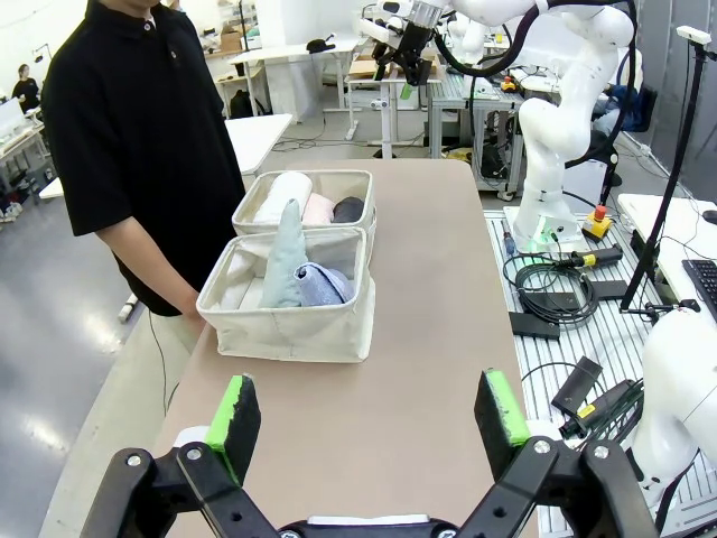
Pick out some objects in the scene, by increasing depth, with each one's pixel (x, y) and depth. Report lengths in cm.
1. beige fabric storage basket: [231, 296]; 79.3 cm
2. dark gray rolled cloth: [350, 210]; 90.4 cm
3. white rolled towel: [290, 185]; 91.0 cm
4. pink rolled cloth: [318, 210]; 91.0 cm
5. beige fabric storage basket: [335, 185]; 96.2 cm
6. cardboard box: [359, 68]; 212.0 cm
7. cardboard box: [231, 39]; 373.9 cm

